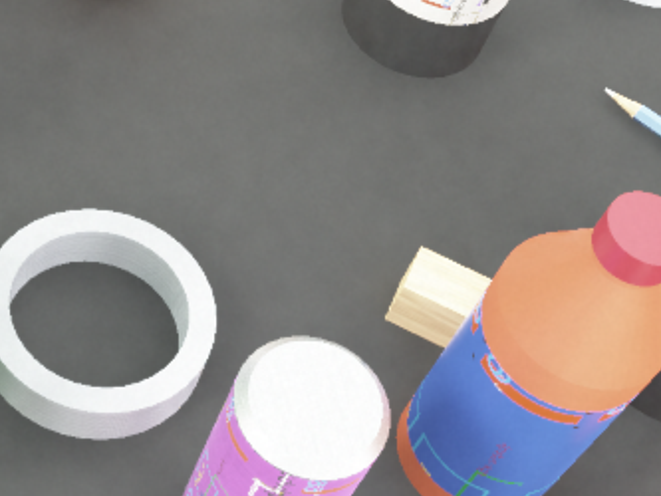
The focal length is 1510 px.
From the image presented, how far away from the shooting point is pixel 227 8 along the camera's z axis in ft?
2.513

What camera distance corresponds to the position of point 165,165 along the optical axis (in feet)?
2.300

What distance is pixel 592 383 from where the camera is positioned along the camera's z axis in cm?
54.5

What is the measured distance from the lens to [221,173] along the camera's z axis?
2.320 feet

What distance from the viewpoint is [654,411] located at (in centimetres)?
69.2

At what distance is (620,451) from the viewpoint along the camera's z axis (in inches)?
26.82

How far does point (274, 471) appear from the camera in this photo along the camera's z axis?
48.5 cm

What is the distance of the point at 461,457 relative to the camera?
0.607m
